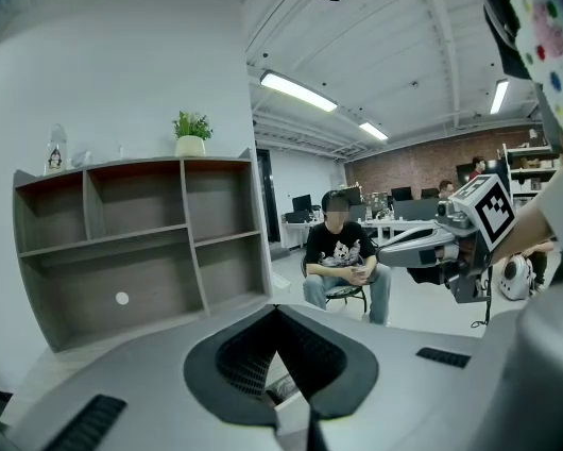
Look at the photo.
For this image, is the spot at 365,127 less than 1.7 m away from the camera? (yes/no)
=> No
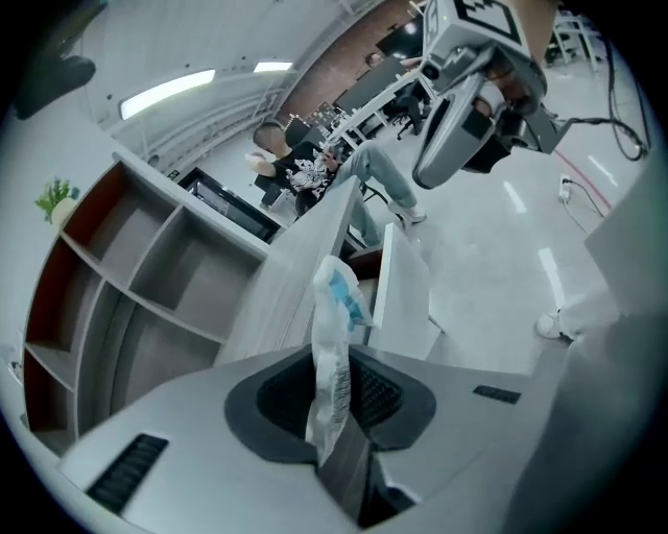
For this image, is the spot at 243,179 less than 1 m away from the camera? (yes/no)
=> No
